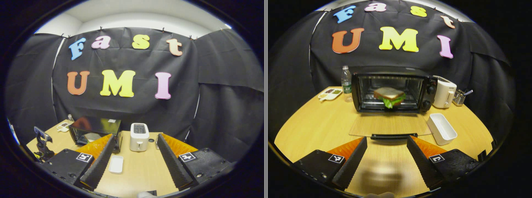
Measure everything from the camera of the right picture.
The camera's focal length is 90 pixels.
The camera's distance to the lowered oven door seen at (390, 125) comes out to 299mm.
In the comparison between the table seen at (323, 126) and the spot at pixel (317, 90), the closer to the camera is the table seen at (323, 126).
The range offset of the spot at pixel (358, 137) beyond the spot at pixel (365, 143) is 103mm.
